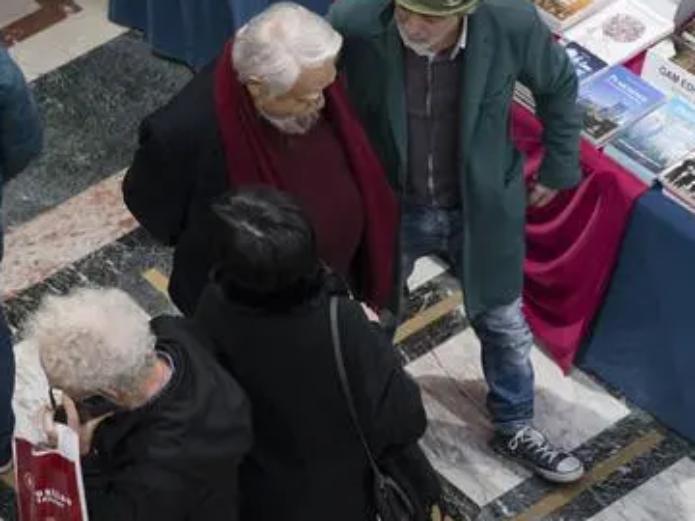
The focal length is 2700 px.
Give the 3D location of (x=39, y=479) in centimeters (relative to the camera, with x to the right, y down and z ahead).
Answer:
(-58, 42, 518)

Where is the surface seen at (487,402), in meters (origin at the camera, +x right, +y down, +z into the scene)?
(0.37, 0.38, 7.18)

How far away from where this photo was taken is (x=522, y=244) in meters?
6.65

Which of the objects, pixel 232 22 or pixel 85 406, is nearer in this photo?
pixel 85 406

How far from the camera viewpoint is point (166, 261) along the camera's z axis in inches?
302

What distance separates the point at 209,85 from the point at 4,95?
1.51ft

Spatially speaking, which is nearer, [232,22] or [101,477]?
[101,477]

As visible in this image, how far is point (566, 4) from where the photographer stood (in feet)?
24.1

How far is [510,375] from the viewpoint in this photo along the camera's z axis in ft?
22.8

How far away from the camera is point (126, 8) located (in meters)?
8.42

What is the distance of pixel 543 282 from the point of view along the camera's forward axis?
283 inches

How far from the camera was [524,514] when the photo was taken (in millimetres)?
6977

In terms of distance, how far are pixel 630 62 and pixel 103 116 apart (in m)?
1.76

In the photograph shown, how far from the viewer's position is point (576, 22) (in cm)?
734

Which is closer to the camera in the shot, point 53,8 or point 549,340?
point 549,340

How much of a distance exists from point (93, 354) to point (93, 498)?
35 cm

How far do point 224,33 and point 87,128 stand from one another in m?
0.50

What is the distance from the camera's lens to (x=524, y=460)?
7059 mm

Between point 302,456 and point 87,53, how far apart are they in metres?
3.25

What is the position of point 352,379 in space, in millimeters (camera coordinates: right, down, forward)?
(9, 234, 5330)

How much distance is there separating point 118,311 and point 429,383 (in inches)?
95.9

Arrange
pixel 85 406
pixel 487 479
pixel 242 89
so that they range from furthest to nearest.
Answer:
pixel 487 479 > pixel 242 89 > pixel 85 406

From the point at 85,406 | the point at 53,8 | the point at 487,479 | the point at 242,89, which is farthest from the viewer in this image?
the point at 53,8
